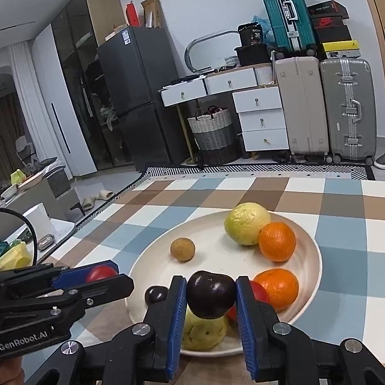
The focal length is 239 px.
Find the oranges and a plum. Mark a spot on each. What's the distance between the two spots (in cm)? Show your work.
Oranges: at (277, 241), depth ≈ 22.3 cm
Plum: at (211, 294), depth ≈ 11.2 cm
Gap in the image plane ≈ 6.7 cm
Depth gap = 22.3 − 11.2 = 11.1 cm
Total distance = √(gap in the image plane² + depth gap²) = √(6.7² + 11.1²) = 13.0 cm
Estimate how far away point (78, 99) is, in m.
2.291
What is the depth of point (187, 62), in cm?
181.3
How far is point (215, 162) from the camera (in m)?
2.002
